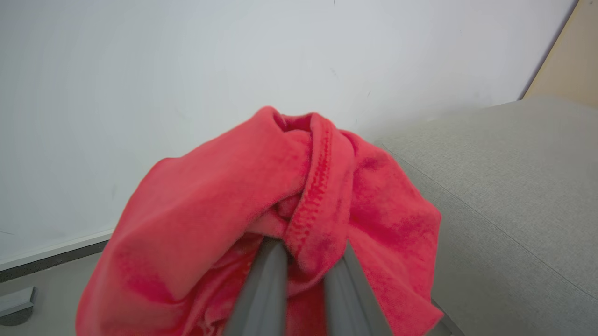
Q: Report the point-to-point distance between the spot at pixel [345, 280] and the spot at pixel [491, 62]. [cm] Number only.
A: 139.6
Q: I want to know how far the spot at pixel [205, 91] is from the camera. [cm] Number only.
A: 54.5
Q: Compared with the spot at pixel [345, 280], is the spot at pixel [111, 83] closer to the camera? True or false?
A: false
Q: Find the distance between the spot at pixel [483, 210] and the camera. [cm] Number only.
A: 40.5
